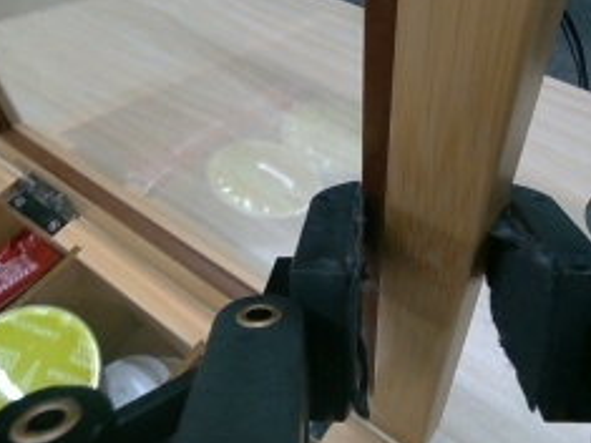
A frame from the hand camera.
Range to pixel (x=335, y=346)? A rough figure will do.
The depth is 3 in.

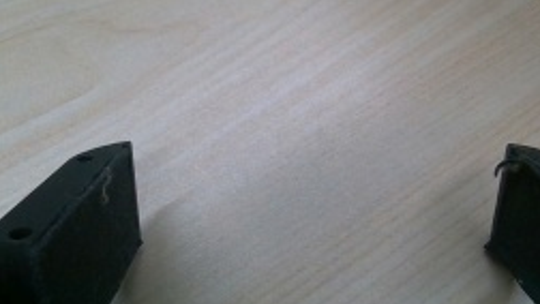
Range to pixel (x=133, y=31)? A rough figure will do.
The depth is 5 in.

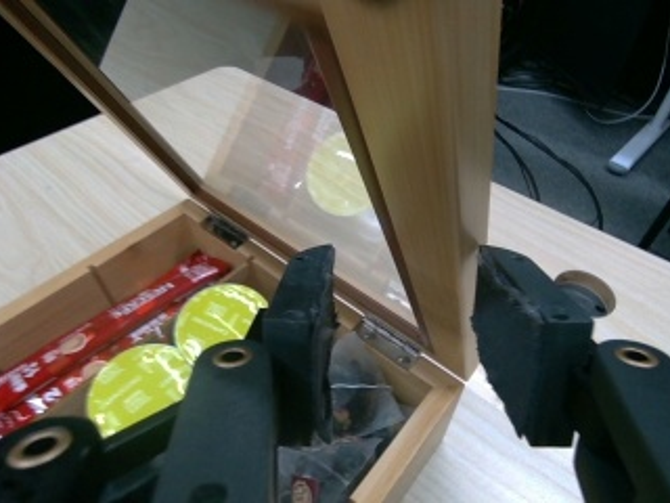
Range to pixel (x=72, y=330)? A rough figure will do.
The depth is 11 in.

